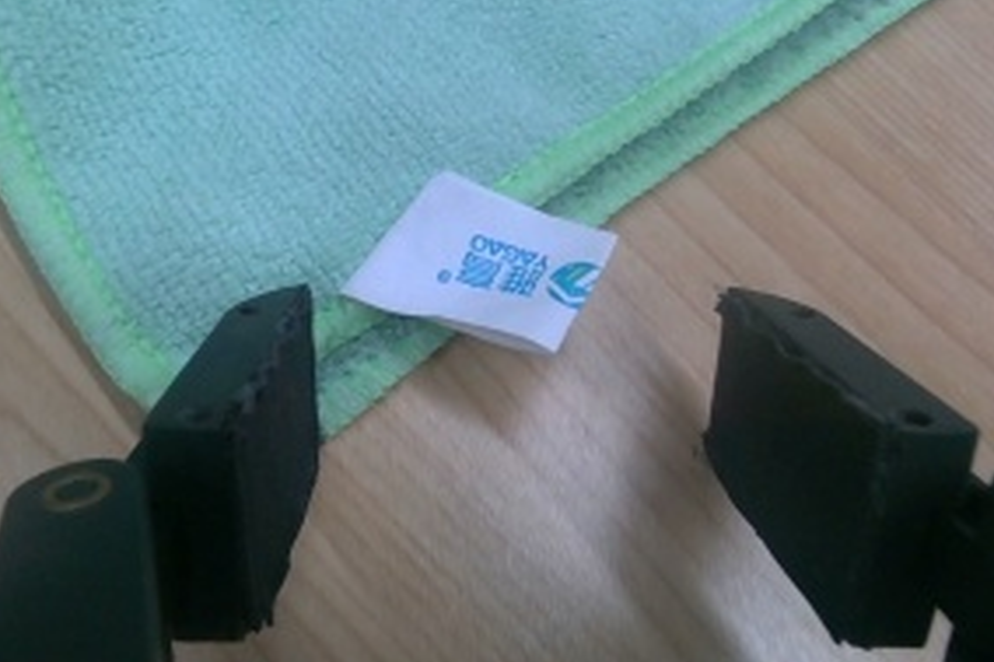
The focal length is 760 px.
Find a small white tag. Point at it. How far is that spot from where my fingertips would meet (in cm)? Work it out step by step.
Where the fingertips would meet: pixel (510, 345), depth ≈ 11.2 cm
Small white tag: pixel (481, 264), depth ≈ 10.4 cm
Ahead = object depth - fingertip depth = 10.4 - 11.2 = -0.8 cm
Right of the fingertips ≈ -0.5 cm
Down from the fingertips ≈ -1.1 cm
Straight-line distance = √(ahead² + right² + down²) = √((-0.8)² + (-0.5)² + (-1.1)²) = 1.4 cm
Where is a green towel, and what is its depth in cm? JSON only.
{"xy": [253, 47], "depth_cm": 13.2}
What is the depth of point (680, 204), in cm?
12.6
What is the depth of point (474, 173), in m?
0.12
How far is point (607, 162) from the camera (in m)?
0.13
